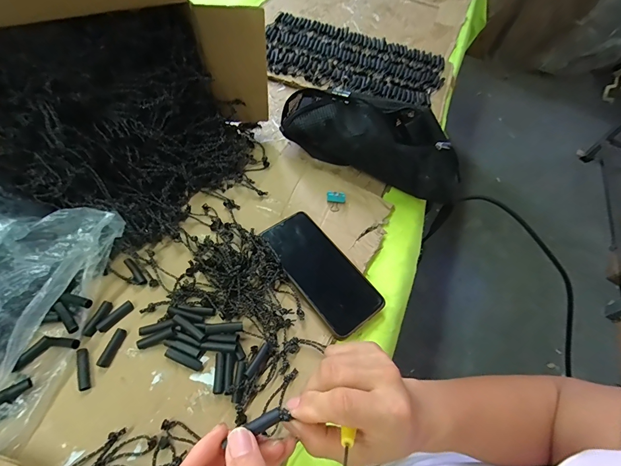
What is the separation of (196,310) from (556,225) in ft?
6.14

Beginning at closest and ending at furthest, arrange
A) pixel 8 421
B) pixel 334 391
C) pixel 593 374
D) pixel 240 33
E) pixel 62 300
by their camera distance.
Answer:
pixel 334 391 < pixel 8 421 < pixel 62 300 < pixel 240 33 < pixel 593 374

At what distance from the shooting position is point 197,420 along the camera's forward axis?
29.4 centimetres

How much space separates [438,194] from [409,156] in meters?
0.07

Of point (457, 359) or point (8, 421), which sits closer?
point (8, 421)

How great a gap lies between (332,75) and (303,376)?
53.8cm

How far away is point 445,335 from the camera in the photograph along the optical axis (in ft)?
3.96

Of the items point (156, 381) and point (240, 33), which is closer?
point (156, 381)

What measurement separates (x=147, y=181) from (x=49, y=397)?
0.784ft

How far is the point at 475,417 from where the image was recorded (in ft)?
0.90

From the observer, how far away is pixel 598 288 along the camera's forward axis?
1.53 m

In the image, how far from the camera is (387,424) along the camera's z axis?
0.618 feet

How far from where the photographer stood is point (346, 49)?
690mm

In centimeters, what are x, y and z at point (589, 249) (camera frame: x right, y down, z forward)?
(135.0, 7.8, 155.2)

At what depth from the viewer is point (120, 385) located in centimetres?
30.0

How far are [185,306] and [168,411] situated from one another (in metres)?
0.10

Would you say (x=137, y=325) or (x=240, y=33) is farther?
(x=240, y=33)

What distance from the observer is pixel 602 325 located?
1340 millimetres

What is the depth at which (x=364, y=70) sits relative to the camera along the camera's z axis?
0.65m

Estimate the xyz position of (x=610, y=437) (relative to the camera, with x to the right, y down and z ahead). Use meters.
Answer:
(0.227, 0.155, 0.244)

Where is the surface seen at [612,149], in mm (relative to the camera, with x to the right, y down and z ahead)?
(1743, -481, 1851)

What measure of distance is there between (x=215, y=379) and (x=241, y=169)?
279 mm

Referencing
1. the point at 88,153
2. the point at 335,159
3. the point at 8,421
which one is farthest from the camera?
the point at 335,159
